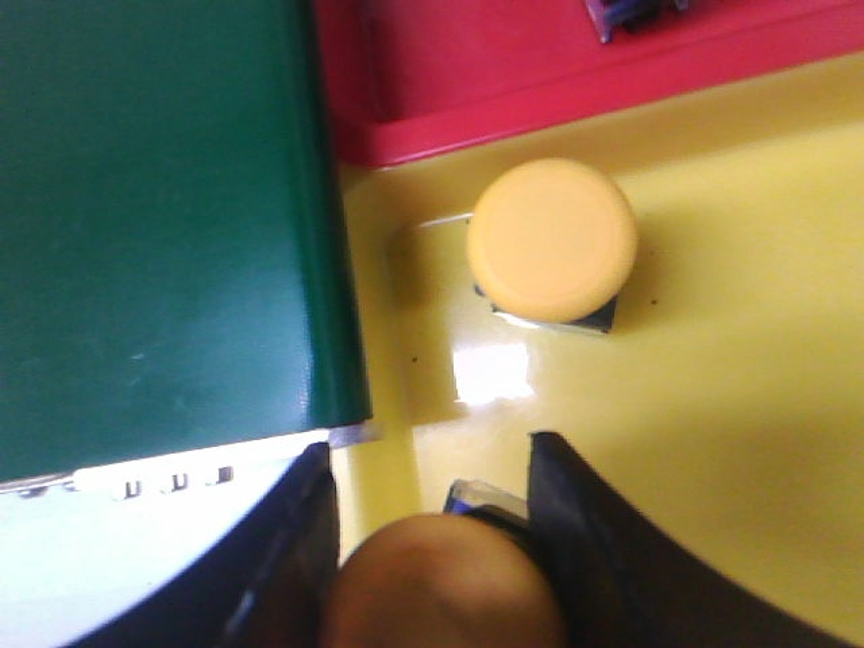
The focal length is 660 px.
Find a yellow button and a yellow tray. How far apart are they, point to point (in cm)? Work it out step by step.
Yellow button: pixel (554, 226), depth ≈ 15.3 cm
Yellow tray: pixel (718, 404), depth ≈ 21.0 cm
Offset in the image plane ≈ 7.9 cm
Depth offset = 21.0 - 15.3 = 5.7 cm
Straight-line distance = √(offset in the image plane² + depth offset²) = √(7.9² + 5.7²) = 9.7 cm
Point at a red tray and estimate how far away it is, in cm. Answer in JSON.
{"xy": [429, 77], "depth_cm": 24.6}
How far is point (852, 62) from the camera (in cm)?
18.9
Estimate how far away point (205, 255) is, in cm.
18.1
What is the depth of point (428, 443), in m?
0.231
